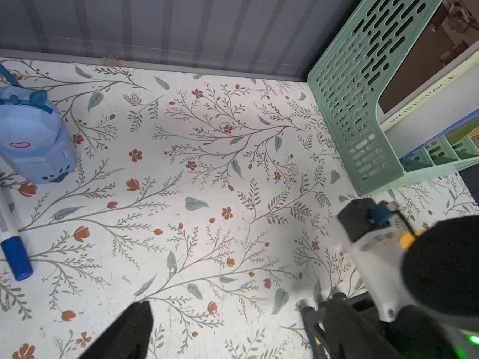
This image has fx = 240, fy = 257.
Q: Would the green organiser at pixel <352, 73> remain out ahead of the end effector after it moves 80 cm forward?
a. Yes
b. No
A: b
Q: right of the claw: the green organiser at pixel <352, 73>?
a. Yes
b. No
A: a
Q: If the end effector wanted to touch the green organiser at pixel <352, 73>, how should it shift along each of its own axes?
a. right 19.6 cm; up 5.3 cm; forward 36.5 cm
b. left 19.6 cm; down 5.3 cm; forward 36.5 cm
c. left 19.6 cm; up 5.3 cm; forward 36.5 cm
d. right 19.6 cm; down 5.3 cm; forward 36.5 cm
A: a
